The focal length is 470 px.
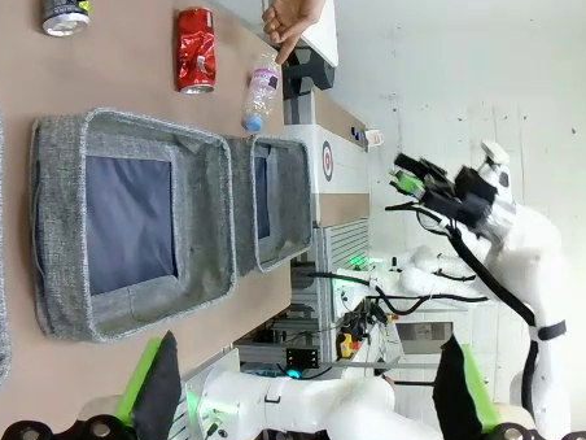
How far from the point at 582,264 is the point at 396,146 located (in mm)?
1736

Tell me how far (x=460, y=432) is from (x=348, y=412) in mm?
771

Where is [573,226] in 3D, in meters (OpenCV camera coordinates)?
(2.114, 0.036, 3.111)

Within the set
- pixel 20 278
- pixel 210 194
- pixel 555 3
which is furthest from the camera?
pixel 555 3

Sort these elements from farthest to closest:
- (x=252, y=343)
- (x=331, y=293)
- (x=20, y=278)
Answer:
(x=252, y=343) > (x=331, y=293) > (x=20, y=278)

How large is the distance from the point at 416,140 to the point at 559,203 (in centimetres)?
121.4

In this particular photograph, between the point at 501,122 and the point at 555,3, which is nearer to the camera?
the point at 555,3

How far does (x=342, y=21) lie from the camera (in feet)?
11.562

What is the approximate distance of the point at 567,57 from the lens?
303.8 centimetres

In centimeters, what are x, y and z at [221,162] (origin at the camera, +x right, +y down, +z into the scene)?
(-9.9, -7.9, 64.3)

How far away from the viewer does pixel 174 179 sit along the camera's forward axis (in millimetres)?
642

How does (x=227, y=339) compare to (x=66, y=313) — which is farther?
(x=227, y=339)

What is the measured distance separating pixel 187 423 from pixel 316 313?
3.833 feet

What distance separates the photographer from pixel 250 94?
88.4 cm

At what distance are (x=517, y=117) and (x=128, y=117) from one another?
343.7 centimetres

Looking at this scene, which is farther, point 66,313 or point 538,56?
point 538,56

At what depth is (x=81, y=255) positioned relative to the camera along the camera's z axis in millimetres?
382

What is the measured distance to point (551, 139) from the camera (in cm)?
315.1

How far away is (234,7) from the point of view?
8.224ft

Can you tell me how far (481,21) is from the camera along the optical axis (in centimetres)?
320.8

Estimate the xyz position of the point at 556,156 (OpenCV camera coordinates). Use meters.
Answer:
(1.986, -0.488, 3.144)

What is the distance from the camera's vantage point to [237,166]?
70.9 centimetres

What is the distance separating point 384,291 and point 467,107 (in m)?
1.903
